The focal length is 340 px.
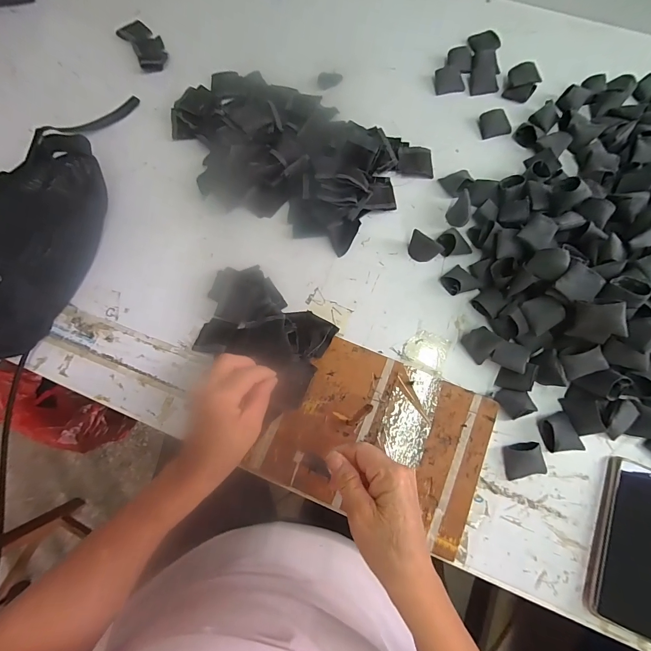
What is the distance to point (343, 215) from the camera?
45.5 centimetres

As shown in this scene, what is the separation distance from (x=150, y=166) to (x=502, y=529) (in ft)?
2.191

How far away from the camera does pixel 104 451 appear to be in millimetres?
1146

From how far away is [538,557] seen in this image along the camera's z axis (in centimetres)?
36.8

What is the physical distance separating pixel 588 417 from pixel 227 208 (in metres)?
0.527

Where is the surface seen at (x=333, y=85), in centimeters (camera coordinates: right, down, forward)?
(1.2, -38.2, 54.1)

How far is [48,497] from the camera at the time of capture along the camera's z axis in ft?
3.701

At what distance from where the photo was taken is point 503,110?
20.19 inches

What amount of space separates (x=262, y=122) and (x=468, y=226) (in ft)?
1.083

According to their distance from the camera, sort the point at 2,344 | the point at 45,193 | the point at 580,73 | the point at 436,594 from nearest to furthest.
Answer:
1. the point at 436,594
2. the point at 2,344
3. the point at 45,193
4. the point at 580,73

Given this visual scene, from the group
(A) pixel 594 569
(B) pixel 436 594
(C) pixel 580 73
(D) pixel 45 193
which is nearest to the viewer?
(B) pixel 436 594

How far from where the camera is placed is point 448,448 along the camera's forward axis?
0.388 metres

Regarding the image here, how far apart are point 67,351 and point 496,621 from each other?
110.5cm

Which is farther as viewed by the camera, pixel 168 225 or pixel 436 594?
pixel 168 225

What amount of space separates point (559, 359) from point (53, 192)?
67.8 cm

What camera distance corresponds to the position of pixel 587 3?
2.722ft

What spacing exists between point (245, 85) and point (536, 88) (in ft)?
1.508

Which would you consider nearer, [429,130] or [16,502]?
[429,130]

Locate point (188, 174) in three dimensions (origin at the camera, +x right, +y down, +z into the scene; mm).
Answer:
(-203, -224, 506)

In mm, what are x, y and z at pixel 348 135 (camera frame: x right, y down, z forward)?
(32, -264, 473)

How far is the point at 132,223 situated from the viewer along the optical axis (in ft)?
1.595

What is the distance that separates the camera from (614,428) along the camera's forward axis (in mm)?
374

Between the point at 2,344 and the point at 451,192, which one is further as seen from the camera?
the point at 451,192
